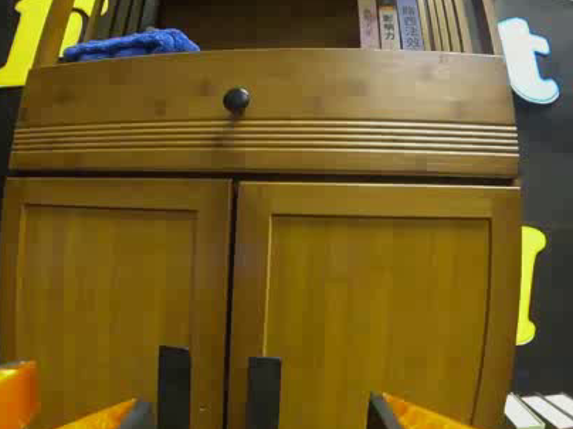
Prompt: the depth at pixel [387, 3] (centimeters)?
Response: 68.5 cm.

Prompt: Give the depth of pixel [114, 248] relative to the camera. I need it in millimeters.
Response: 450 mm.

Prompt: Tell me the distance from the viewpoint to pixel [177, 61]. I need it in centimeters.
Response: 47.0 cm.

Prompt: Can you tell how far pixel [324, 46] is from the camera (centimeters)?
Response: 85.5 cm.

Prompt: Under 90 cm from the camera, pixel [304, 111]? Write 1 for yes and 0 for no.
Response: 1

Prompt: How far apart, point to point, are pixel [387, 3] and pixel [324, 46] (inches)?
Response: 7.8 in.

